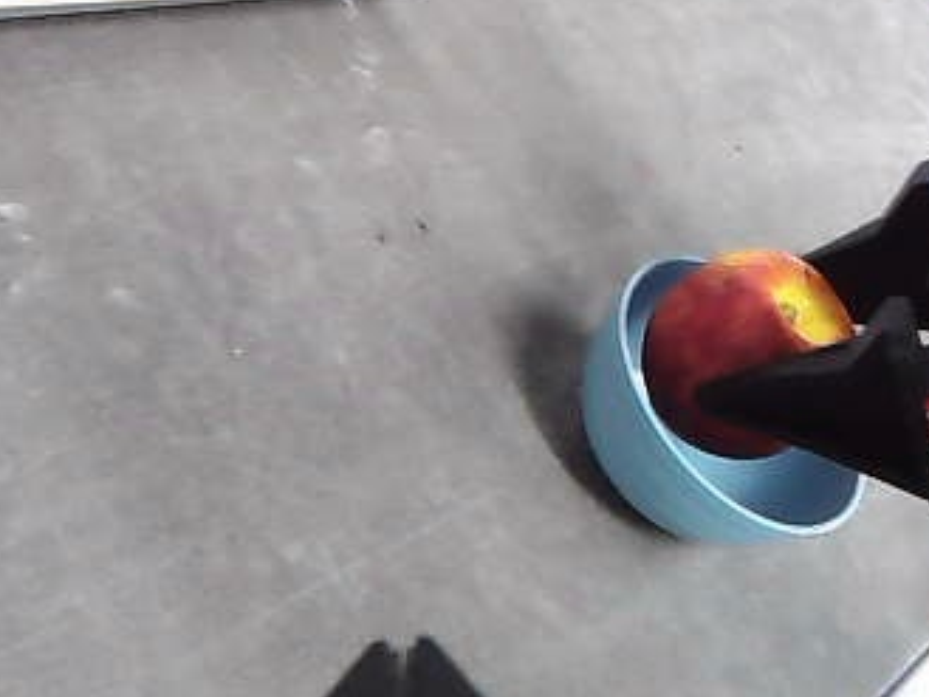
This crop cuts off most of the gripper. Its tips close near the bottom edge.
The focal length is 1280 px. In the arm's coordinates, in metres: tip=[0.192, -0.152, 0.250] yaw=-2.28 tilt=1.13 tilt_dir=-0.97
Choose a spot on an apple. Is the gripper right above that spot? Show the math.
Apple: pixel (744, 320)
Spot straight below the gripper: below the image
Offset right in the image ≈ 0.214 m
Offset up in the image ≈ 0.255 m
Image right, in the arm's axes = (cos(yaw), sin(yaw)) = (cos(-2.28), sin(-2.28)) = (-0.651, -0.759)
Image up, in the arm's axes = (-sin(yaw), cos(yaw)) = (0.759, -0.651)
Move = offset right × image right + offset up × image up = 0.214 × (-0.651, -0.759) + 0.255 × (0.759, -0.651) = (0.054, -0.328) m
Target = tip + move = (0.192, -0.152) + (0.054, -0.328) = (0.246, -0.480) m
Length of the move = √(0.054² + (-0.328)²) = 0.332 m
Lined up (within 0.02 m)? 0.332 ≥ 0.02, so no
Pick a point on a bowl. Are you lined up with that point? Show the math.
Bowl: pixel (679, 481)
Spot straight below the gripper: below the image
Offset right in the image ≈ 0.203 m
Offset up in the image ≈ 0.202 m
Image right, in the arm's axes = (cos(yaw), sin(yaw)) = (cos(-2.28), sin(-2.28)) = (-0.651, -0.759)
Image up, in the arm's axes = (-sin(yaw), cos(yaw)) = (0.759, -0.651)
Move = offset right × image right + offset up × image up = 0.203 × (-0.651, -0.759) + 0.202 × (0.759, -0.651) = (0.021, -0.286) m
Target = tip + move = (0.192, -0.152) + (0.021, -0.286) = (0.213, -0.438) m
Length of the move = √(0.021² + (-0.286)²) = 0.287 m
Lined up (within 0.02 m)? 0.287 ≥ 0.02, so no
